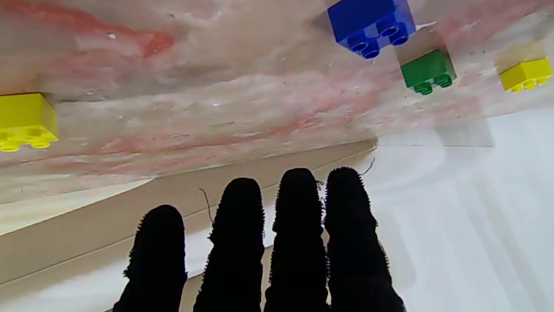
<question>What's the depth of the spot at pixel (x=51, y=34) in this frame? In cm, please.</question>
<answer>Its depth is about 15.2 centimeters.</answer>
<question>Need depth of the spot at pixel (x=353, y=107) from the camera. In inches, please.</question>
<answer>The depth is 14.2 inches.</answer>
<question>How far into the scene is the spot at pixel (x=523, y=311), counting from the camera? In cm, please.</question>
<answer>Close to 55.1 centimeters.</answer>
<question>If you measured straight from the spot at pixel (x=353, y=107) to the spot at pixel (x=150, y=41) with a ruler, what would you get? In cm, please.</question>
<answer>roughly 23.6 centimeters</answer>
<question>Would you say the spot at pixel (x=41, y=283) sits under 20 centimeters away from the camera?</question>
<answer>No</answer>
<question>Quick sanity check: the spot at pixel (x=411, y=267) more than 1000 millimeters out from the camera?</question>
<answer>No</answer>
